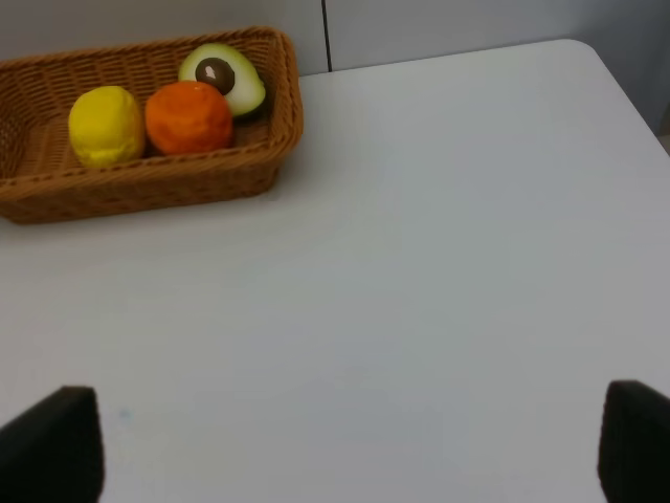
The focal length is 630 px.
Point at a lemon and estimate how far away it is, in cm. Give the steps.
Pixel: (106, 126)
Edge pixels: (69, 132), (142, 120)
Span in pixels = √((142 − 69)² + (132 − 120)²) = 74 px
Physical span ≈ 5.9 cm
Depth = focal length × physical span ÷ span in pixels = 630 × 5.9 ÷ 74 = 50.2 cm
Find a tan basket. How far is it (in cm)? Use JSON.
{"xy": [137, 189], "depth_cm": 51.2}
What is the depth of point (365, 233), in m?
0.511
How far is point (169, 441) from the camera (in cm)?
40.6
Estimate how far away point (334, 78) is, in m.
0.663
